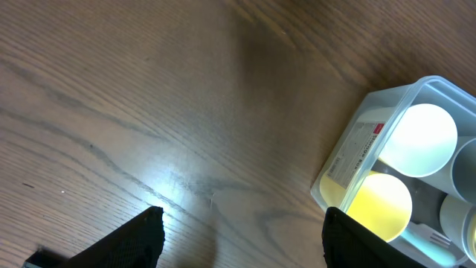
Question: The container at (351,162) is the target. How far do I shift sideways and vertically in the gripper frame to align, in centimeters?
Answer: right by 12.1; down by 7.0

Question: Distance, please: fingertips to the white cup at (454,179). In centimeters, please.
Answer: 28.4

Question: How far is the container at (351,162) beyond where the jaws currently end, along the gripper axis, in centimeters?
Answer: 15.1

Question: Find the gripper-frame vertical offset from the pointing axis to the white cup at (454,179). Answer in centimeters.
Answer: down by 8.6

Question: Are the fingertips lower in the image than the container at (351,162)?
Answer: yes

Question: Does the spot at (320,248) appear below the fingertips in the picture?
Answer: yes

